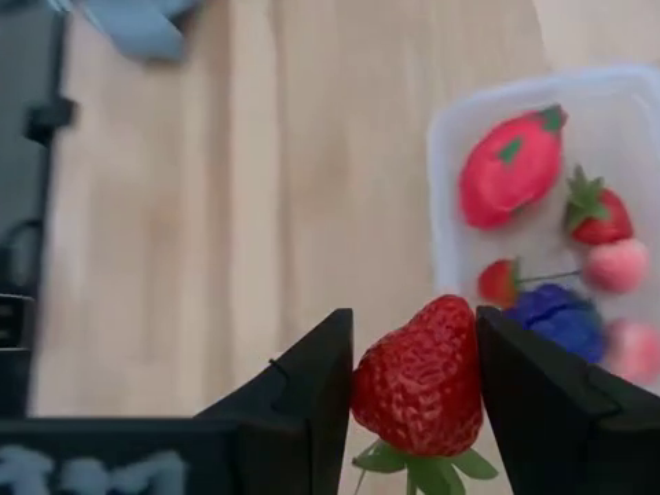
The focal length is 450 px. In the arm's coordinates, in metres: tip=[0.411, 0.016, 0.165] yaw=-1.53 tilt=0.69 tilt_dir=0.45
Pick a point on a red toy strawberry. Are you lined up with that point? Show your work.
Red toy strawberry: pixel (417, 374)
Spot straight below the gripper: (412, 325)
Gap right in the image ≈ 0.005 m
Gap up in the image ≈ -0.011 m
Image right, in the arm's axes = (cos(yaw), sin(yaw)) = (cos(-1.53), sin(-1.53)) = (0.041, -0.999)
Image up, in the arm's axes = (-sin(yaw), cos(yaw)) = (0.999, 0.041)
Move = gap right · image right + gap up · image up = 0.005 · (0.041, -0.999) + (-0.011) · (0.999, 0.041) = (-0.011, -0.005) m
Goal = tip + move = (0.411, 0.016) + (-0.011, -0.005) = (0.400, 0.011) m
Length of the move = √((-0.011)² + (-0.005)²) = 0.012 m
Lined up (within 0.02 m)? 0.012 < 0.02, so yes
